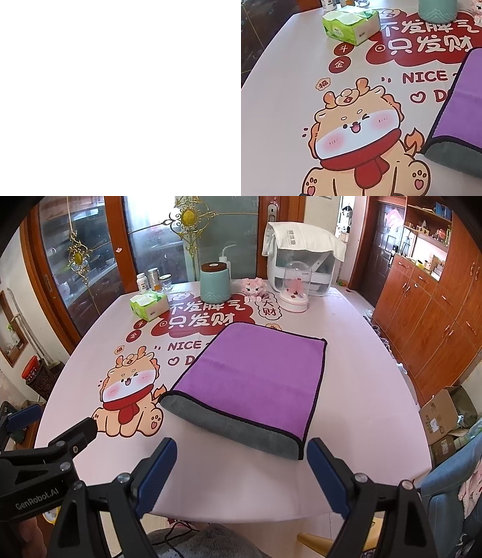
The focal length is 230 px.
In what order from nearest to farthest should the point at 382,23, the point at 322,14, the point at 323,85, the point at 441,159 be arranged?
the point at 441,159 < the point at 323,85 < the point at 382,23 < the point at 322,14

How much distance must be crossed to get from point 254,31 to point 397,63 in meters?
0.906

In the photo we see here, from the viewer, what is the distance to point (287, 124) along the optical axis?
1.498ft

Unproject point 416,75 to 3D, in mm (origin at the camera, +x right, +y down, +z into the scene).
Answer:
(114, -50, 466)

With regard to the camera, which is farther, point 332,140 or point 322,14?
point 322,14

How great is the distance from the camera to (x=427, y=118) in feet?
1.259

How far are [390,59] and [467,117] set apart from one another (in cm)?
23.1

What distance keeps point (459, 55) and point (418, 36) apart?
130 mm

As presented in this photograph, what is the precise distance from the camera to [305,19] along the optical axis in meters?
0.807

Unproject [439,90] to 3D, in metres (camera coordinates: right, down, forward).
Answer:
(0.151, -0.017, 0.422)

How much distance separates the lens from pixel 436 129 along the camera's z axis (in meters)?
0.359

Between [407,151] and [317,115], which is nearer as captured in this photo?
[407,151]

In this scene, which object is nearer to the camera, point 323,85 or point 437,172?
point 437,172

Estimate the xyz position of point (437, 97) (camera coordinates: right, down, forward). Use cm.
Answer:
(14.4, -0.2, 41.0)

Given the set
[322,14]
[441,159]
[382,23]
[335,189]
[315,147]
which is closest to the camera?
[441,159]

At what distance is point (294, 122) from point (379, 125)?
0.183 m

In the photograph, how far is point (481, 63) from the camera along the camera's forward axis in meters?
0.444

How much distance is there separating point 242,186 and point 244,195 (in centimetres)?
2.3

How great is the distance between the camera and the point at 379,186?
1.052 ft

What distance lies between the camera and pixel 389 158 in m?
0.350

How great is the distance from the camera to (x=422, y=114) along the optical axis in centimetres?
39.2

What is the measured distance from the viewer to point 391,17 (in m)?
0.667

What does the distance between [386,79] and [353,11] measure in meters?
0.246
